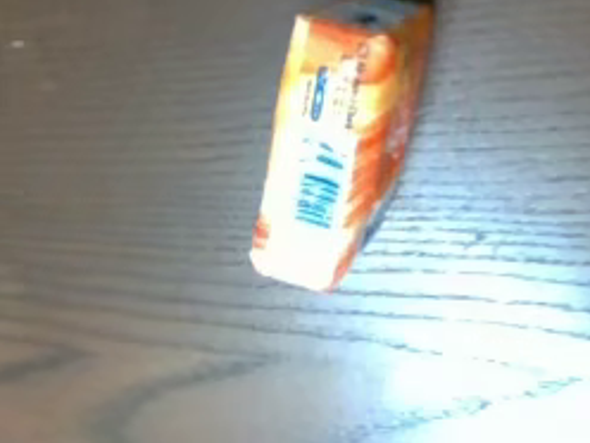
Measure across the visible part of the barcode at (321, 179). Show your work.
Real size: about 2.3 cm
Opposite edges: (316, 227), (326, 144)
Size in pixels = sqrt((326 - 316)^2 + (227 - 144)^2) = 84 px
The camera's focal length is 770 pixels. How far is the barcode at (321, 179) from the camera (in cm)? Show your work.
Distance from the camera = focal length * real size / size in pixels = 770 * 2.3 / 84 = 21.1 cm
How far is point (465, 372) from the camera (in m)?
0.268
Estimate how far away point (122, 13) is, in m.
0.257
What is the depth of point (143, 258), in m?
0.290
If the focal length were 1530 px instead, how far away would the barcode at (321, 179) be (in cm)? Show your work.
Distance from the camera = focal length * real size / size in pixels = 1530 * 2.3 / 84 = 41.9 cm
